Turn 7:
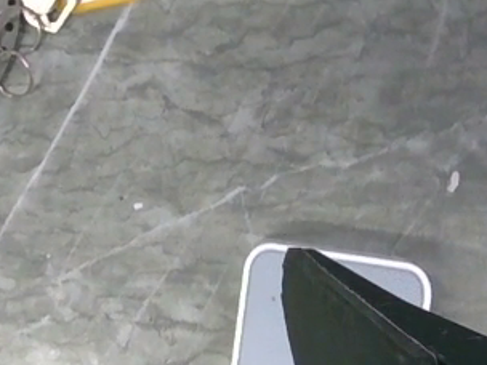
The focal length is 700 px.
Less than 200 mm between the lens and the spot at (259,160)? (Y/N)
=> N
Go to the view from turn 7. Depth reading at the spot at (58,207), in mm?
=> 311 mm
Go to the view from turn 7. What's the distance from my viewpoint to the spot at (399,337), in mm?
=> 95 mm
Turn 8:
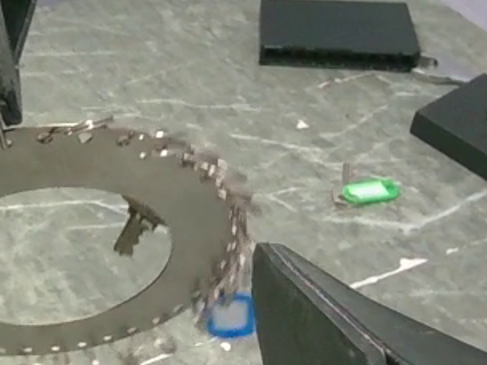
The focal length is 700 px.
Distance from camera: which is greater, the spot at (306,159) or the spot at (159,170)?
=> the spot at (306,159)
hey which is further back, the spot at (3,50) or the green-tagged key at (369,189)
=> the green-tagged key at (369,189)
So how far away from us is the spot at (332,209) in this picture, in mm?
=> 603 mm
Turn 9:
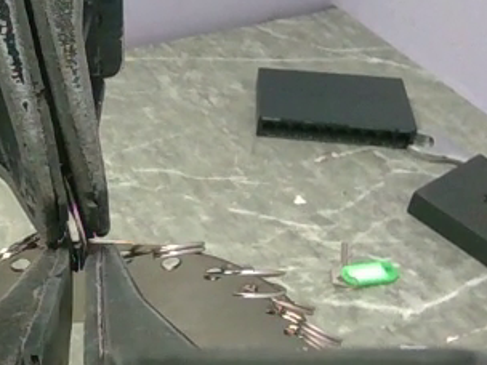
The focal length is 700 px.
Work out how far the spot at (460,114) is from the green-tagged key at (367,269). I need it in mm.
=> 285 mm
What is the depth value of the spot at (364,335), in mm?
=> 565 mm
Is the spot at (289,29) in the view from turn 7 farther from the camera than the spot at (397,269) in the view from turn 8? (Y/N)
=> N
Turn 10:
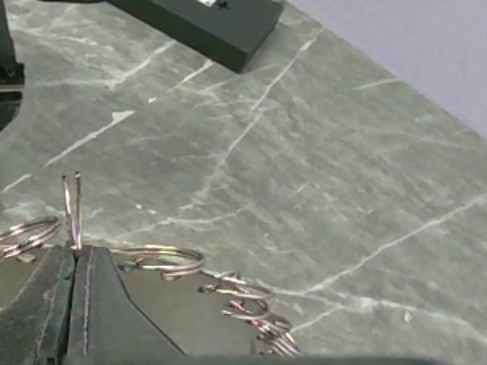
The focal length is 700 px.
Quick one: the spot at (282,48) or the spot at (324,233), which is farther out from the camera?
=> the spot at (282,48)
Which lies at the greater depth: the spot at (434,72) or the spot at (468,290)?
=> the spot at (434,72)
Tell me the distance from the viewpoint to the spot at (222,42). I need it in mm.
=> 634 mm
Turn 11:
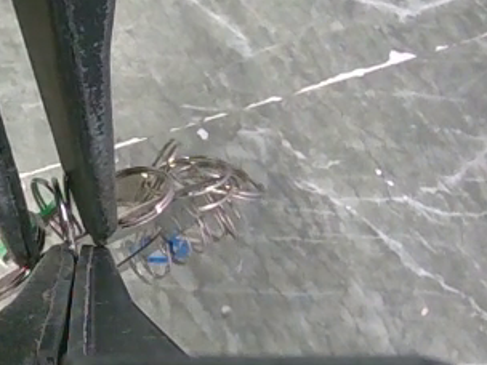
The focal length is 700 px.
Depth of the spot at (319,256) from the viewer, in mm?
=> 453 mm
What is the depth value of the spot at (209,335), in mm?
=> 412 mm
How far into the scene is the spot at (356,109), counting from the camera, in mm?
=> 497 mm
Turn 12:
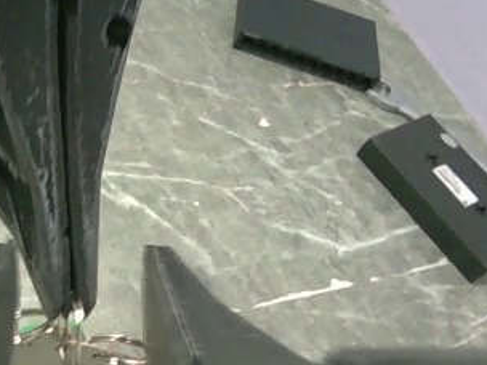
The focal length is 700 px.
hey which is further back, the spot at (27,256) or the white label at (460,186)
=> the white label at (460,186)
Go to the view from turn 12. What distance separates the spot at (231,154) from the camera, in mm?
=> 655 mm
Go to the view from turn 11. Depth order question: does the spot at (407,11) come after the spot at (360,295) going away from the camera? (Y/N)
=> Y
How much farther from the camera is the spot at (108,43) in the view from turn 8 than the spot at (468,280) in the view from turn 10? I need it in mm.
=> 184 mm
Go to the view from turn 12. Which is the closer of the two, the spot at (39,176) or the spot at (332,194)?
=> the spot at (39,176)
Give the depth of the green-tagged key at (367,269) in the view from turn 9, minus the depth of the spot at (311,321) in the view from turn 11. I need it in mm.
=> 176 mm
